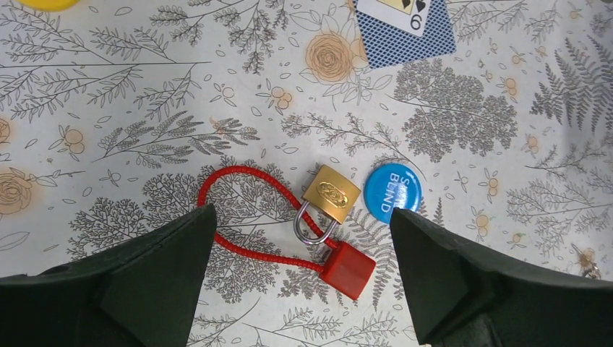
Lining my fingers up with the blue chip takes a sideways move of three inches right.
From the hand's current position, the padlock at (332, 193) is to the right.
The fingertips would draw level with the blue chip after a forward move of three inches.
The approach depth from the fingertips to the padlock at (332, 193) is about two inches.
